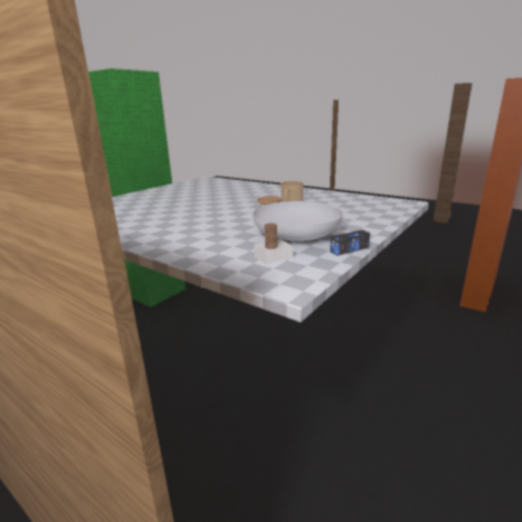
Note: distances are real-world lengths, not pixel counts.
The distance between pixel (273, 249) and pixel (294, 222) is 28.9 centimeters.
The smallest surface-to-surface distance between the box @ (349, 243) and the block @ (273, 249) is 10.1 centimeters.
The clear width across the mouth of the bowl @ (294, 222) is 25.2 centimeters.
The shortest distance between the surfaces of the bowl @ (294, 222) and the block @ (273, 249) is 1.6 centimeters.
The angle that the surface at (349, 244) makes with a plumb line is 1°.
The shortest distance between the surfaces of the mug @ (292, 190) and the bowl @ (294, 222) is 16.0 centimeters.
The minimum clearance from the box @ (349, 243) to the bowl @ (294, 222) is 3.8 centimeters.
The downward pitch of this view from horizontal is 23°.
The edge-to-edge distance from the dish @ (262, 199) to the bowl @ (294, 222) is 22.4 centimeters.
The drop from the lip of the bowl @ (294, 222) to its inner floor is 6.4 centimeters.
